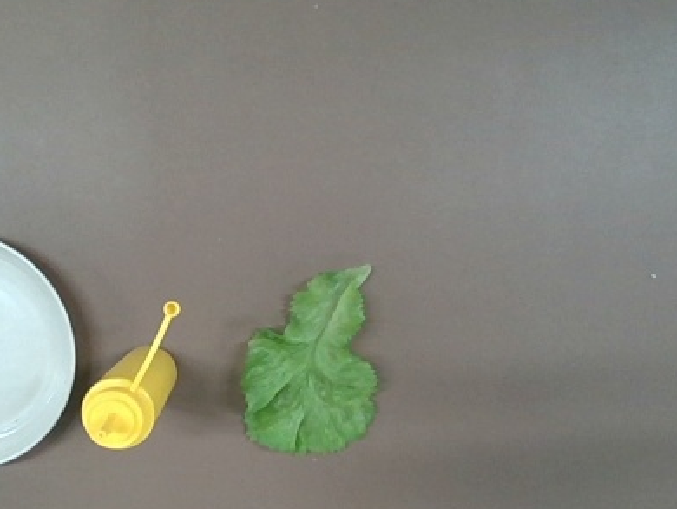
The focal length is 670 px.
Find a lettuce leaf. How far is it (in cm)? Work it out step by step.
Position in the image: (308, 388)
Opposite edges: (304, 289), (314, 452)
Size in the image = sqrt((314 - 304)**2 + (452 - 289)**2) = 163 px
Actual size ~ 13.9 cm
Depth = focal length * actual size / size in the image = 670 * 13.9 / 163 = 57.1 cm
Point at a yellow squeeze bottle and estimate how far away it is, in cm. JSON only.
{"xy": [124, 405], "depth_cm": 41.7}
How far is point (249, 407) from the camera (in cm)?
55.6
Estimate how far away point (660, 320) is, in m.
0.56
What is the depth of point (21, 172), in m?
0.55
